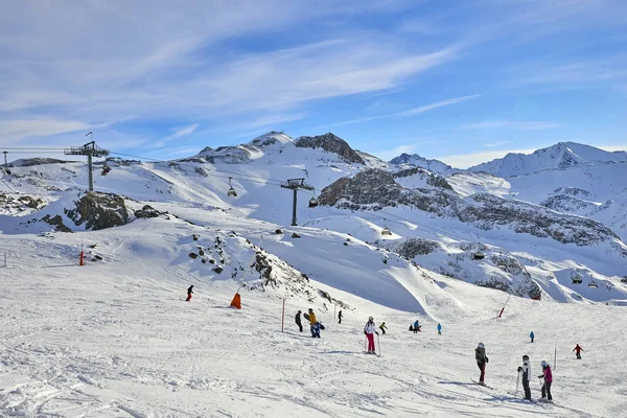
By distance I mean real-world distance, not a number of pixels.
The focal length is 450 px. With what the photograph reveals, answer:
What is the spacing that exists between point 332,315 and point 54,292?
17098 millimetres

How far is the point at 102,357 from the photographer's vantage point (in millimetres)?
12320

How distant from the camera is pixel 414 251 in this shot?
237 ft

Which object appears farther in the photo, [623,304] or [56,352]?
[623,304]

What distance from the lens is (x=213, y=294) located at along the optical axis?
28.9 m

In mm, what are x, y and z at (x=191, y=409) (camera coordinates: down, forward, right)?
(3950, 8820, -2403)

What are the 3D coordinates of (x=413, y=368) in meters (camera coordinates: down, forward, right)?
(5.87, 16.45, 3.67)

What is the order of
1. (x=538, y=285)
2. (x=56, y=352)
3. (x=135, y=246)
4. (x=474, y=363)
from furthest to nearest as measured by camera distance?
(x=538, y=285)
(x=135, y=246)
(x=474, y=363)
(x=56, y=352)

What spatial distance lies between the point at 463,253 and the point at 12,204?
60.9 metres

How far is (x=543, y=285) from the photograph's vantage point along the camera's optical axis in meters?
73.7

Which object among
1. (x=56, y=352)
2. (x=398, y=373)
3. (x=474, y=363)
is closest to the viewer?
(x=56, y=352)

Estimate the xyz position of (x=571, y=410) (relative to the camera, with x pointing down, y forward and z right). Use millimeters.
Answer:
(6081, 13508, 7786)

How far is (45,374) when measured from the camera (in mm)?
10133

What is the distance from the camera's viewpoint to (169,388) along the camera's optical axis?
1024 centimetres

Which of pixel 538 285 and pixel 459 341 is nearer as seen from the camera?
pixel 459 341

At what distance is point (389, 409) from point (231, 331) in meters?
9.36

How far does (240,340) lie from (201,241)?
1975cm

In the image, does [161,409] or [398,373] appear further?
[398,373]

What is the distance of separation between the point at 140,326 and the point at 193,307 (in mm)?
5722

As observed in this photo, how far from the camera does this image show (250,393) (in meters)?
10.7

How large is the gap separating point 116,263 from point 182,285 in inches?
219

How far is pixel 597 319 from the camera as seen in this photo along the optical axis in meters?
40.6

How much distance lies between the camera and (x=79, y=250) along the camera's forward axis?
31.8 m
